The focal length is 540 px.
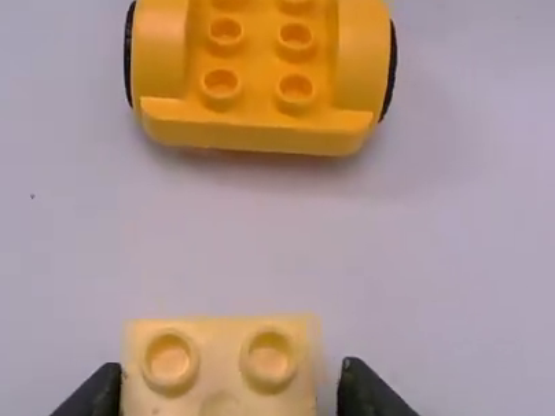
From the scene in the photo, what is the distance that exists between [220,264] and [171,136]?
3.1 centimetres

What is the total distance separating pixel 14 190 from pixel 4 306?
29 mm

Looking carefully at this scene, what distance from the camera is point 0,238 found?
117 mm

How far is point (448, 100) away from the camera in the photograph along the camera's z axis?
0.151 metres

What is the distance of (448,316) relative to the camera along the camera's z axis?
0.391 ft

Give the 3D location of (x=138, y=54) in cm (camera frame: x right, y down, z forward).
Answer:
(-3.0, -3.3, 11.3)

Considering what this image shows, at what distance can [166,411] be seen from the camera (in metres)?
0.084

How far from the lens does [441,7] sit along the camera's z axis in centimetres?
17.0

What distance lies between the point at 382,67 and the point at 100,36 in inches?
3.28

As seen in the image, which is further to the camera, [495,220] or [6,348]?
[495,220]

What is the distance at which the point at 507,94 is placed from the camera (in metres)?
0.154

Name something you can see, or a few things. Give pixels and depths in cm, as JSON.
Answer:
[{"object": "square yellow plastic block", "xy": [220, 412], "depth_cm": 8.6}]

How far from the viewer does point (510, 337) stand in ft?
0.388

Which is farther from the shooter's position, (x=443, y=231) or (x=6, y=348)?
(x=443, y=231)

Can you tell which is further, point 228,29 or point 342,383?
point 228,29

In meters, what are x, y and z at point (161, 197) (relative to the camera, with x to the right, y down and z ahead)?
(-0.028, -0.003, 0.127)

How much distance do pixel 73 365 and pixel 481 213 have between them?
9.8cm

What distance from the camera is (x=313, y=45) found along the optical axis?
12.3cm
